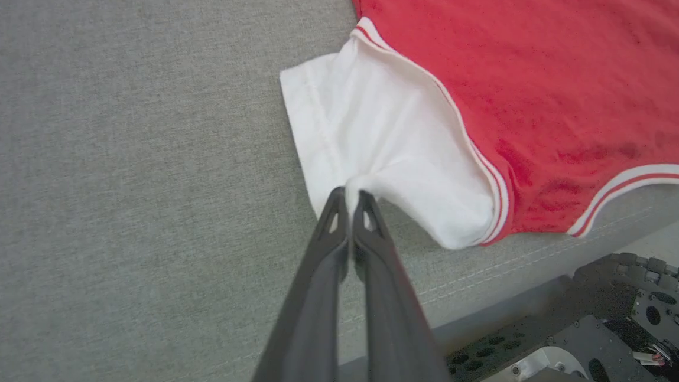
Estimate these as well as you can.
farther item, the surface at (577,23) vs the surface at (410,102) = The surface at (577,23).
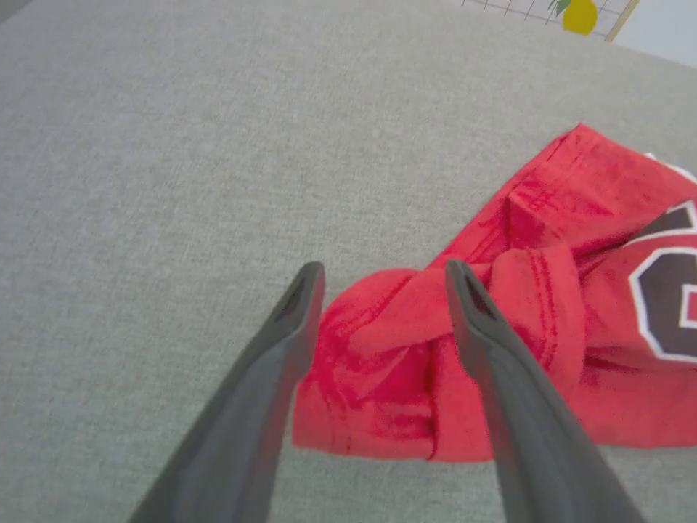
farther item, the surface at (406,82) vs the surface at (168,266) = The surface at (406,82).
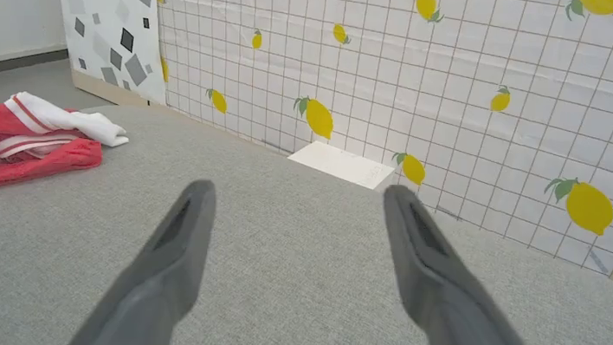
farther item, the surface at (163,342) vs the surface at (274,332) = The surface at (274,332).
